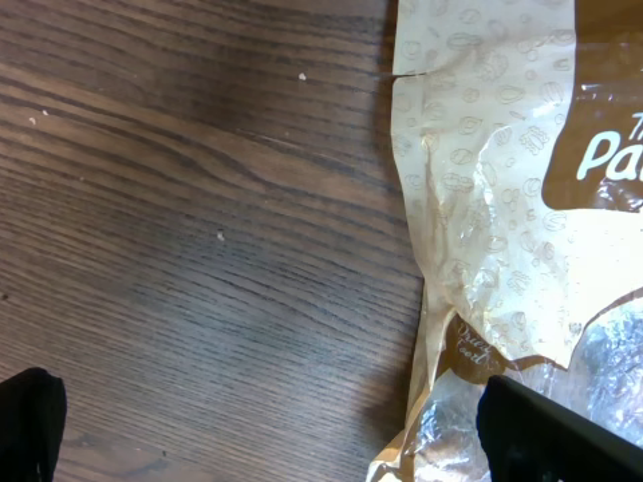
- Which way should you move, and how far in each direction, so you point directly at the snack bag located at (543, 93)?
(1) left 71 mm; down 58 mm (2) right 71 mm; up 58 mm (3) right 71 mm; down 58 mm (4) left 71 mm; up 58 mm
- (2) right 71 mm; up 58 mm
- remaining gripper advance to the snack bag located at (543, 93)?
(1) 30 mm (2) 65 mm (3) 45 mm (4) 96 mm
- (3) 45 mm
